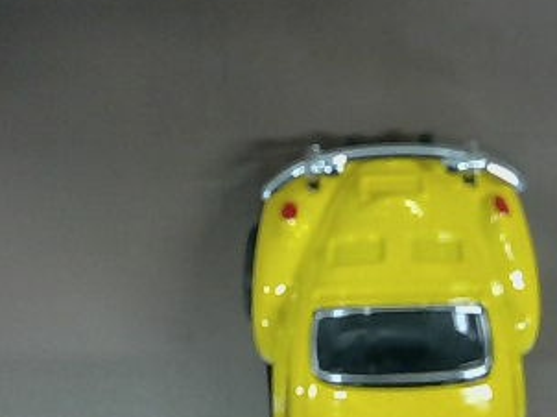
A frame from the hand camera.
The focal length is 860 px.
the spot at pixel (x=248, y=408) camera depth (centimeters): 17.3
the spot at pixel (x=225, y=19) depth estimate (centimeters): 13.9
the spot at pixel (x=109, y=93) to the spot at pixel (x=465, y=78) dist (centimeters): 6.0
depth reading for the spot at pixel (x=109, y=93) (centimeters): 14.7
